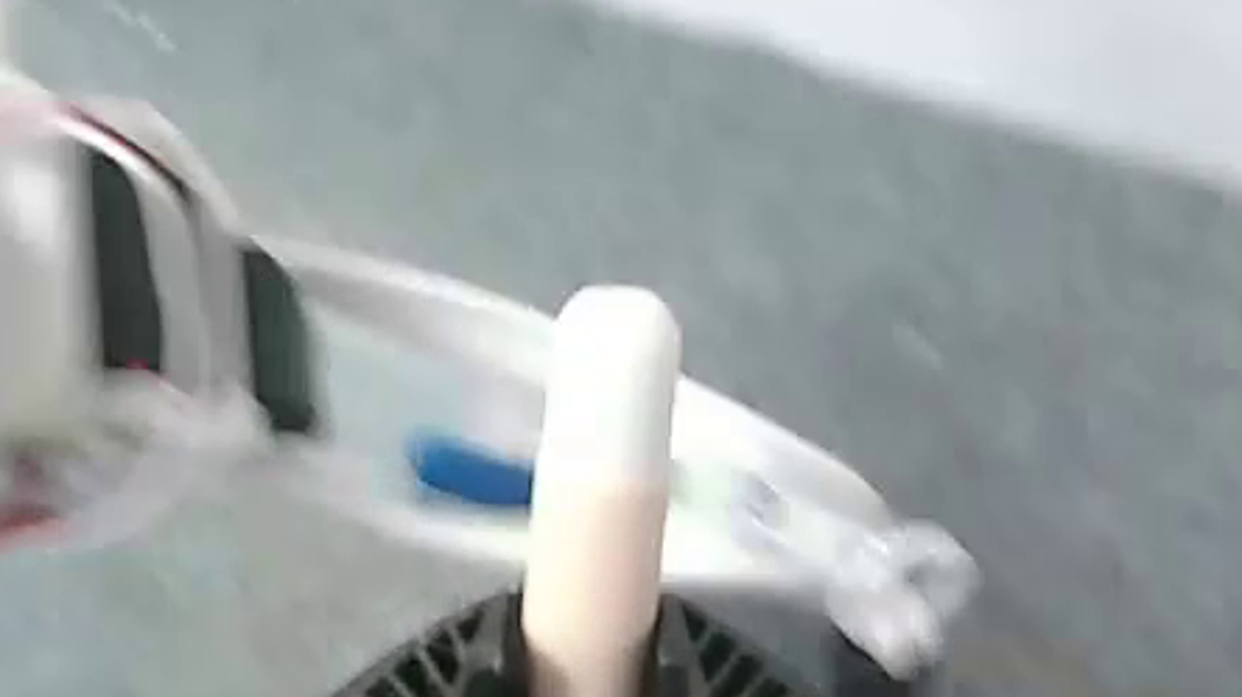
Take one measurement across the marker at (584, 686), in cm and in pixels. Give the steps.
True size ~ 1.1 cm
Edges: (529, 680), (638, 692)
Size in the image = sqrt((638 - 529)**2 + (692 - 680)**2) = 110 px
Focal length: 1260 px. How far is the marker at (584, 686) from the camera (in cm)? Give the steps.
Distance from the camera = focal length * true size / size in the image = 1260 * 1.1 / 110 = 12.6 cm
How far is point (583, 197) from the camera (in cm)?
56.8
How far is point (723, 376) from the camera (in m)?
0.49
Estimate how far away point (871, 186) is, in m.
0.55
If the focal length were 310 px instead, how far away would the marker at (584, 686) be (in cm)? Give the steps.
Distance from the camera = focal length * true size / size in the image = 310 * 1.1 / 110 = 3.1 cm
